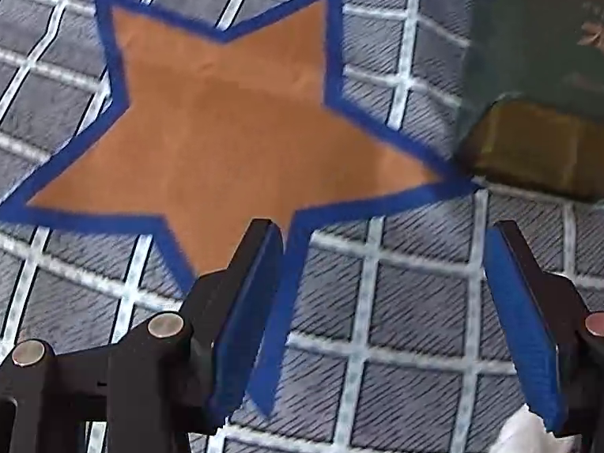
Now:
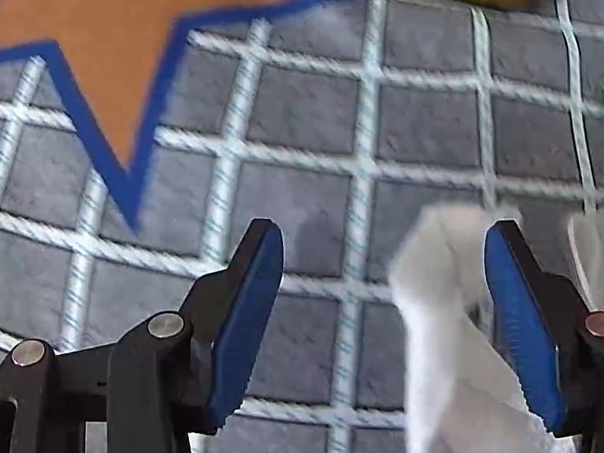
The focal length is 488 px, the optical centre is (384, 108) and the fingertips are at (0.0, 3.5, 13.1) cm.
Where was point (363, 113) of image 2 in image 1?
[469, 313]
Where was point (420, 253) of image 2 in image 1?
[513, 432]
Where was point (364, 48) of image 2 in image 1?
[470, 249]
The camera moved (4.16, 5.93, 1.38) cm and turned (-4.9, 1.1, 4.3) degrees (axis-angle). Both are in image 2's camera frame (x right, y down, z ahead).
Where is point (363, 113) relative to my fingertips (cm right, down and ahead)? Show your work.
Match in image 1: (469, 313)
Lens distortion: too large to triangulate
Depth ≈ 16.6 cm
Right of the camera = (x − centre x) × depth / focal length = (363 − 384) × 16.6 / 488 = -0.7 cm
Down from the camera = (y − centre y) × depth / focal length = (113 − 108) × 16.6 / 488 = 0.2 cm
Offset = (right, down, depth) − fingertips = (-0.7, 0.2, 16.6) − (0.0, 3.5, 13.1) = (-0.7, -3.3, 3.5) cm
Between the fingers? no
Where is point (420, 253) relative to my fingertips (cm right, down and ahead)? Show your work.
Match in image 1: (513, 432)
Lens distortion: too large to triangulate
Depth ≈ 13.7 cm
Right of the camera ≈ 1.1 cm
Down from the camera ≈ 4.2 cm
Offset = (right, down, depth) − fingertips = (1.1, 4.2, 13.7) − (0.0, 3.5, 13.1) = (1.1, 0.7, 0.6) cm
Between the fingers? yes
